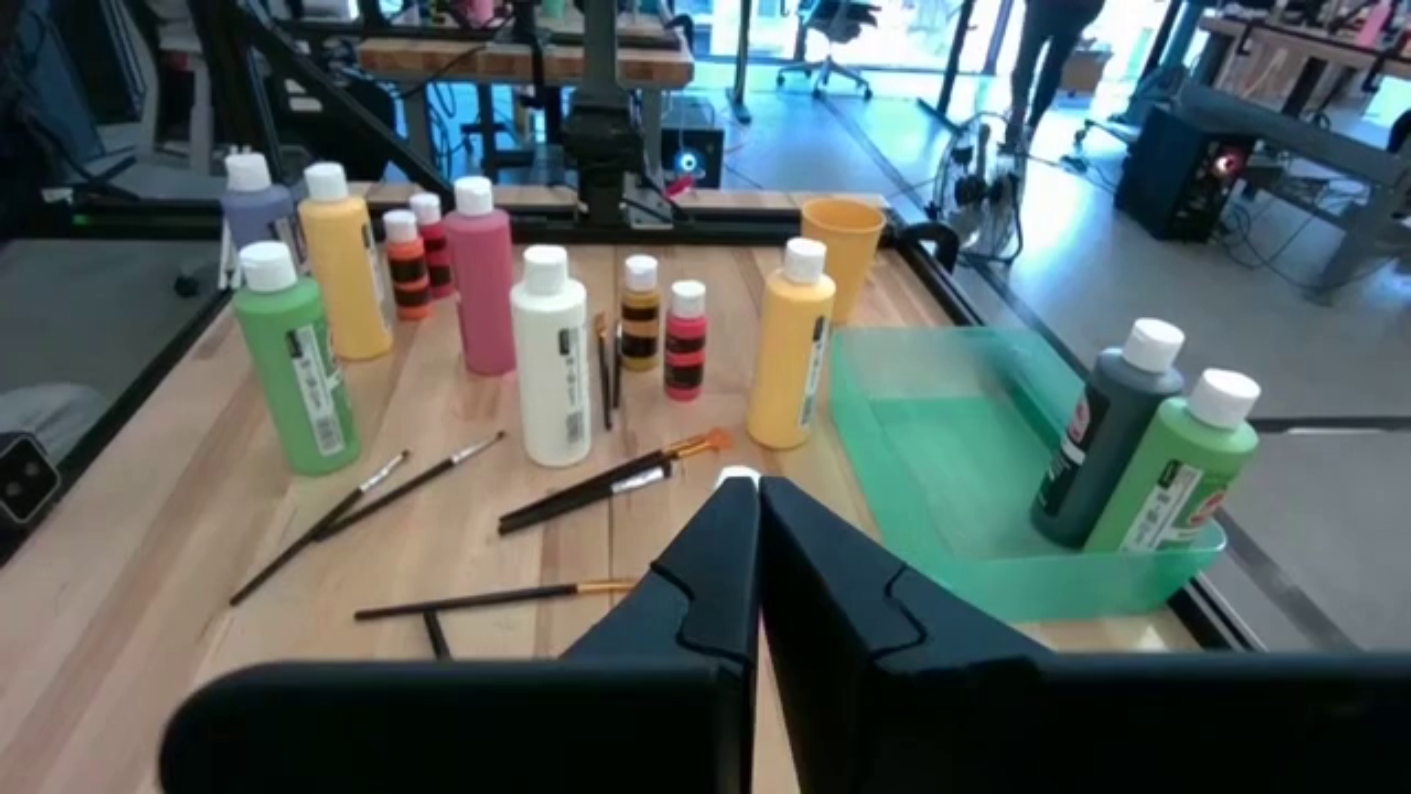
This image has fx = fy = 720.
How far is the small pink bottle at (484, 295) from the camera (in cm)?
59.3
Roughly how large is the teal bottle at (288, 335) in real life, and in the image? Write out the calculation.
Actual span: about 16.3 cm
Opposite edges: (258, 244), (334, 470)
Span in the image = sqrt((334 - 258)^2 + (470 - 244)^2) = 238 px
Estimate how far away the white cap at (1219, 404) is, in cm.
38.5
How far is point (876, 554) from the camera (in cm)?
7.8
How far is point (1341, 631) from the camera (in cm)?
147.9
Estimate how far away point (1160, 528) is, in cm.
40.4
